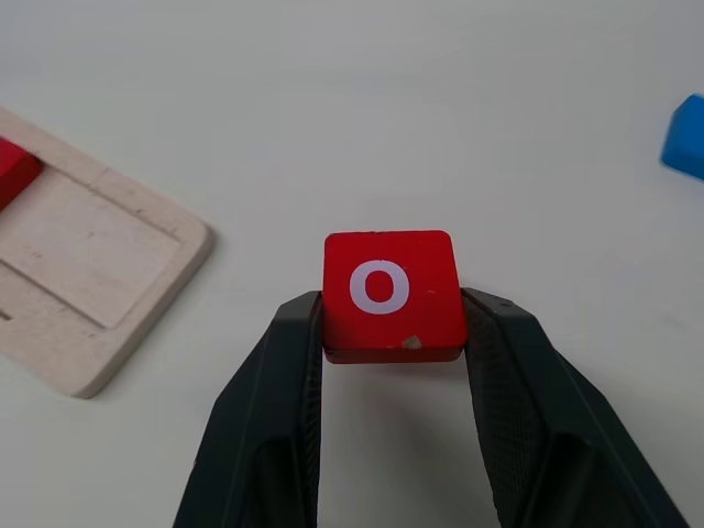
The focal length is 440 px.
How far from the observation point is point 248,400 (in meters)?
0.06

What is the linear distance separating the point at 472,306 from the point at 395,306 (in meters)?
0.02

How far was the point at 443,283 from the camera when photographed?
0.10m

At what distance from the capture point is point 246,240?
0.13 metres

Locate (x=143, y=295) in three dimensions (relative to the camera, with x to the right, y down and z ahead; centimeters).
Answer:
(-5.6, 0.9, 11.9)

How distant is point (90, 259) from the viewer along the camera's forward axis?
0.415 ft

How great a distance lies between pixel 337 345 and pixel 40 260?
97 millimetres

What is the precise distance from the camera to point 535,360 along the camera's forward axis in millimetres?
68

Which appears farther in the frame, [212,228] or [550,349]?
[212,228]

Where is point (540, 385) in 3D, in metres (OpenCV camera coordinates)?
(0.029, 0.018, 0.064)

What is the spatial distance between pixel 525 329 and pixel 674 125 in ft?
0.45

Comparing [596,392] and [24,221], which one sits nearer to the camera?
[596,392]

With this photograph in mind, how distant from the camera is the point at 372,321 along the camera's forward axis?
3.58 inches

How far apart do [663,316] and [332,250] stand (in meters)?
0.11

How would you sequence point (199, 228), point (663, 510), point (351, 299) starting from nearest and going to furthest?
point (663, 510), point (351, 299), point (199, 228)

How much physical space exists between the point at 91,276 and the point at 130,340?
24mm

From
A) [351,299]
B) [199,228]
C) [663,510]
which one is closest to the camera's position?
[663,510]

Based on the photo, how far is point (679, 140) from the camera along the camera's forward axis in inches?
5.86

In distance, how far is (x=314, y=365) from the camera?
2.85 inches

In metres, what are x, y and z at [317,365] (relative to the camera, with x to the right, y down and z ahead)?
(-0.005, 0.018, 0.076)

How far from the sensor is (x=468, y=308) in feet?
0.30

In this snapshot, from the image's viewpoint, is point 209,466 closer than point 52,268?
Yes

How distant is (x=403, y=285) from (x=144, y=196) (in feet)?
0.29
